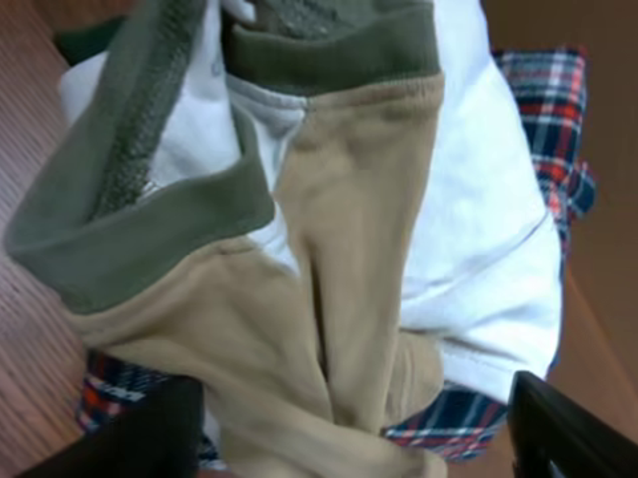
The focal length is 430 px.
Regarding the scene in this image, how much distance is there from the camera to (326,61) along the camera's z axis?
0.361ft

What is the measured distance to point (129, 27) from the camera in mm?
100

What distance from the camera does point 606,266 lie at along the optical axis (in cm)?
35.9

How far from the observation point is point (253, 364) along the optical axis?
114mm

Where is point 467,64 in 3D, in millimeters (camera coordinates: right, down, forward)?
(46, -54, 128)

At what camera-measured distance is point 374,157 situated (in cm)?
11.7

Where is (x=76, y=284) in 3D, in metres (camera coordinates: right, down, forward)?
(-0.047, 0.009, 0.088)

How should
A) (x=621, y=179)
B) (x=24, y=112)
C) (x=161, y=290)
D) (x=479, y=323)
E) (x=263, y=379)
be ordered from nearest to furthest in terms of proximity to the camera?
(x=161, y=290) < (x=263, y=379) < (x=479, y=323) < (x=24, y=112) < (x=621, y=179)

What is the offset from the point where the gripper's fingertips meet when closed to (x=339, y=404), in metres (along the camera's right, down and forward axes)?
(-0.002, 0.014, 0.030)

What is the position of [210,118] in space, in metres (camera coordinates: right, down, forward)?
(-0.026, -0.029, 0.107)

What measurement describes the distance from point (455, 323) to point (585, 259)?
1.015ft

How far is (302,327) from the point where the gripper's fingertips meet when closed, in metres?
0.025

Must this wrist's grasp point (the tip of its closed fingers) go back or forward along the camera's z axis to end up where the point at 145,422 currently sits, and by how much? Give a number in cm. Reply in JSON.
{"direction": "back", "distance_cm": 1.8}

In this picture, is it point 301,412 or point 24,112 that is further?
point 24,112

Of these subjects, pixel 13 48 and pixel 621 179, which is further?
pixel 621 179

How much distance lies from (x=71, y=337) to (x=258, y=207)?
0.463 feet

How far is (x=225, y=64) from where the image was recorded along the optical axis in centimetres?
11.6

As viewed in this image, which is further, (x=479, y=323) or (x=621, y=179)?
(x=621, y=179)

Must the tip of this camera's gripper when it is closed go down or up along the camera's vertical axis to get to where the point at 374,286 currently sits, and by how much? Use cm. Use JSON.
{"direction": "up", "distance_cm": 2.1}

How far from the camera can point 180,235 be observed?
0.096 m

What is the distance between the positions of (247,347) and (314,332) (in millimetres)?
18

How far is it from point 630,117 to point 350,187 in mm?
278

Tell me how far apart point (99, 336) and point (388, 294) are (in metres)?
0.070

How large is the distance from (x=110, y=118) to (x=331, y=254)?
0.060 metres

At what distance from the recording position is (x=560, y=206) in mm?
207

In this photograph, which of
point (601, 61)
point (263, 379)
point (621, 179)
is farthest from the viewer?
point (621, 179)

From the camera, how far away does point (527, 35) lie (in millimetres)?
310
